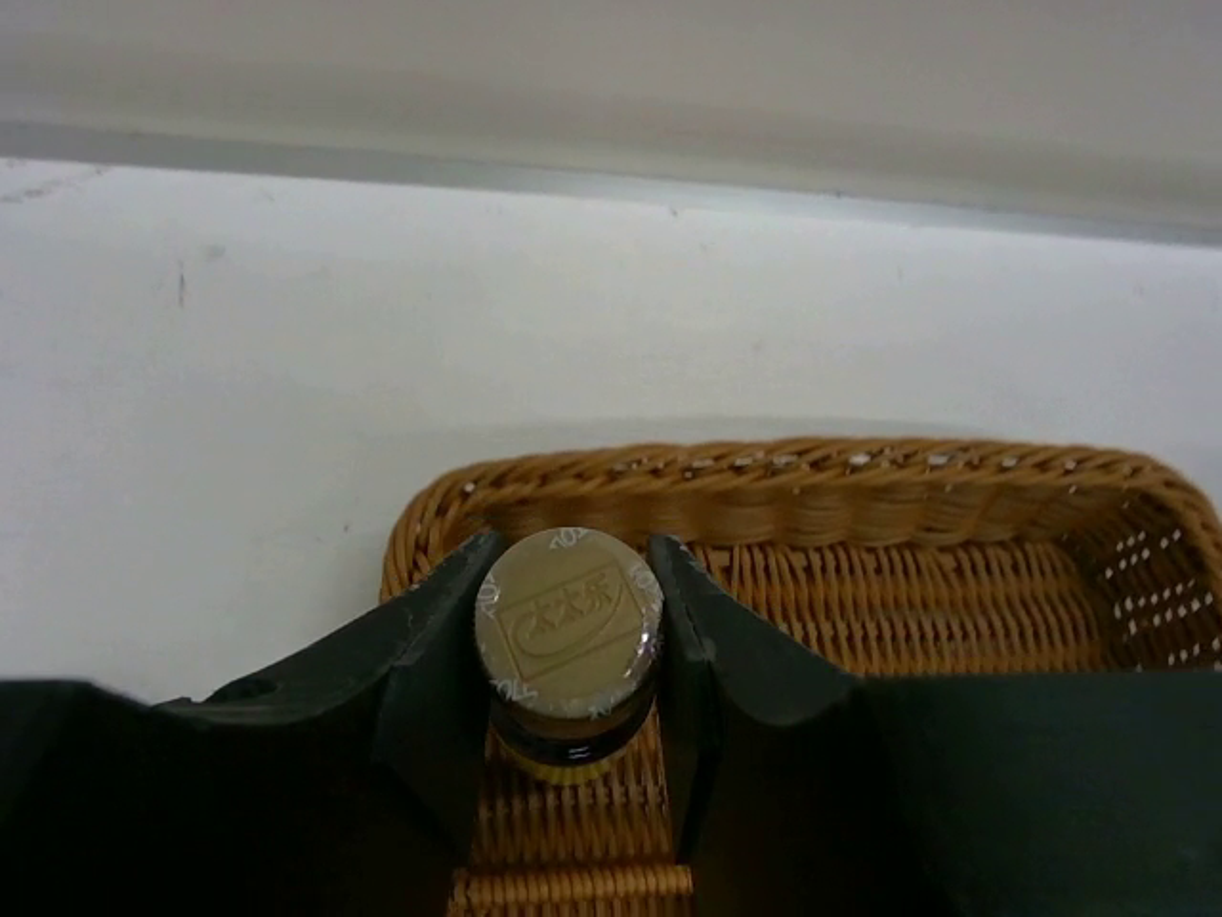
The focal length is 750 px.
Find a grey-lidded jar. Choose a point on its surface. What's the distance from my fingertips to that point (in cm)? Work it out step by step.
Where the fingertips would meet: pixel (573, 552), depth ≈ 14.9 cm
Grey-lidded jar: pixel (569, 600), depth ≈ 10.9 cm
Forward = object depth − fingertip depth = 10.9 − 14.9 = -4.0 cm
Right of the fingertips ≈ 0.1 cm
Down from the fingertips ≈ 0.3 cm
Total distance = √(forward² + right² + down²) = √((-4.0)² + 0.1² + 0.3²) = 4.0 cm
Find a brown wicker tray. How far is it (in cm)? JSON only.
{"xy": [905, 554], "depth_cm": 29.9}
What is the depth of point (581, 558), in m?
0.112
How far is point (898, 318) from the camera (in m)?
0.363
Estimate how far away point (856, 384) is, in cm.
34.4
